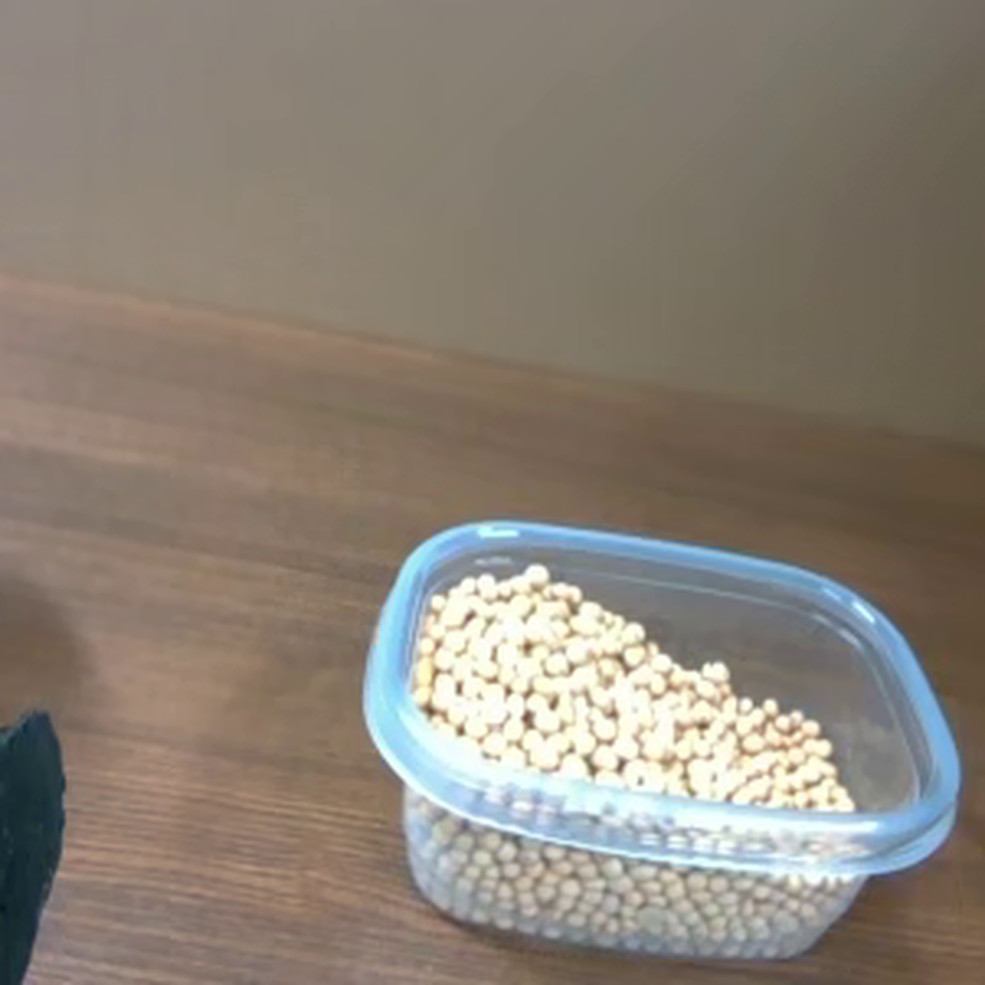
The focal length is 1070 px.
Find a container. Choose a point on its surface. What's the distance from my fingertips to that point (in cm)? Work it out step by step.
Where the fingertips would meet: pixel (575, 784), depth ≈ 9.5 cm
Container: pixel (564, 859), depth ≈ 26.2 cm
Ahead = object depth − fingertip depth = 26.2 − 9.5 = 16.7 cm
Right of the fingertips ≈ -0.3 cm
Down from the fingertips ≈ 8.0 cm
Straight-line distance = √(ahead² + right² + down²) = √(16.7² + (-0.3)² + 8.0²) = 18.5 cm
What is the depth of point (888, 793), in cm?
29.7
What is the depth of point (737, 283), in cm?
62.0
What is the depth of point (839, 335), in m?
0.636
